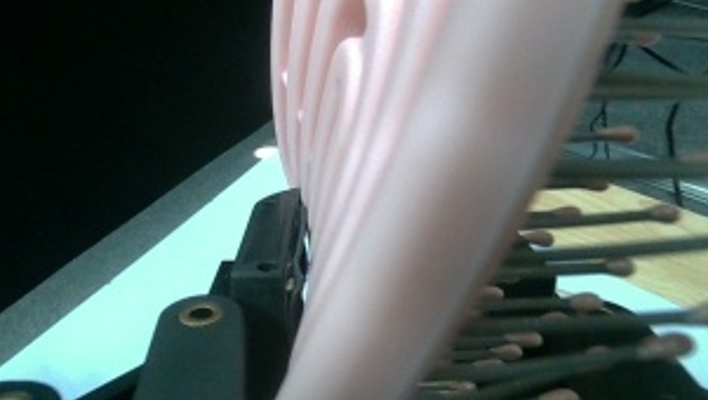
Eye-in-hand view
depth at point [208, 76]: 4 ft.
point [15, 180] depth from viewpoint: 3 ft.
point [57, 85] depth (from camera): 3 ft.
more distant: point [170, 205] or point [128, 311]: Point [170, 205].
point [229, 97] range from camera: 4 ft.
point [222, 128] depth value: 4 ft.
